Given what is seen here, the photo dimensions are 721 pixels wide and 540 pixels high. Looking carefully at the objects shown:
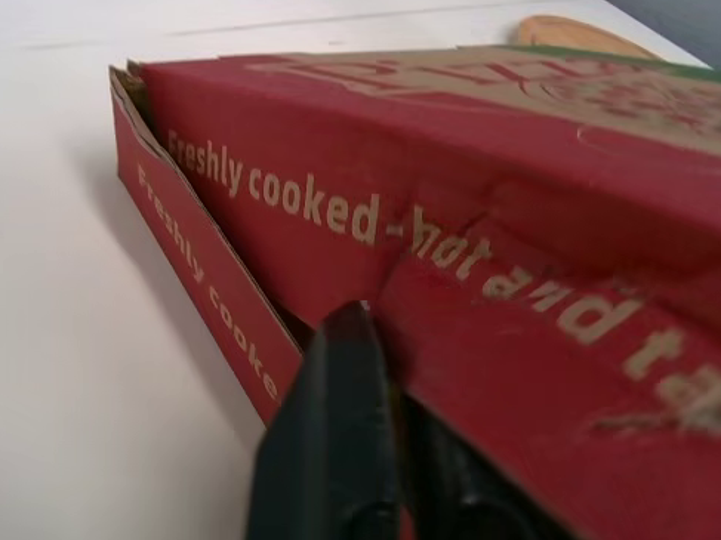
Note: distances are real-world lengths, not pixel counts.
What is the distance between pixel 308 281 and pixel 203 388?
0.052m

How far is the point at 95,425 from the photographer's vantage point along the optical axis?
0.134 m

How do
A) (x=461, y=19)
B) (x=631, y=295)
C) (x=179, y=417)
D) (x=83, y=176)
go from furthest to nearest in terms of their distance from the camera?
1. (x=461, y=19)
2. (x=83, y=176)
3. (x=179, y=417)
4. (x=631, y=295)

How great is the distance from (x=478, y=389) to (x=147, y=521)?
3.60 inches

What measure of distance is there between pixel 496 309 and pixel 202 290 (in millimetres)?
94

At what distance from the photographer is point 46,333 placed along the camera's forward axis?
0.471ft

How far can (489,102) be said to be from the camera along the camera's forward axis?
115mm

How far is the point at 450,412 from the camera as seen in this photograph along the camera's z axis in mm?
69

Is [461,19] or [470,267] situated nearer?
[470,267]

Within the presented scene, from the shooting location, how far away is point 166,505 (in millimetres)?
128

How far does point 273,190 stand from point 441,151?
4.6 centimetres

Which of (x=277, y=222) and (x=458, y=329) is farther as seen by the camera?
(x=277, y=222)

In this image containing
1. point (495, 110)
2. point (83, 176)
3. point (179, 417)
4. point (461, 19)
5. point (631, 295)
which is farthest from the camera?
point (461, 19)

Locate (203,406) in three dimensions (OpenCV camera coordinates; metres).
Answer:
(-0.040, 0.034, 0.146)

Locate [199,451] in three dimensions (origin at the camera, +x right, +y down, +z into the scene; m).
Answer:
(-0.039, 0.044, 0.138)

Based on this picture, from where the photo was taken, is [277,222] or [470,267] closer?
[470,267]

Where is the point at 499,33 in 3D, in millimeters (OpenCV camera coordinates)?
(96, -164, 406)

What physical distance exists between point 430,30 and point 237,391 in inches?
11.35

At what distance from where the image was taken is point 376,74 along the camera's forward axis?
0.466 ft

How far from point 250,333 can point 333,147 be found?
0.161 ft

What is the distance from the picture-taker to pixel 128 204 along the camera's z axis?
7.03 inches

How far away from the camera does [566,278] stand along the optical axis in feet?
0.237

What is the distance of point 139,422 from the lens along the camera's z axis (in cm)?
13.8
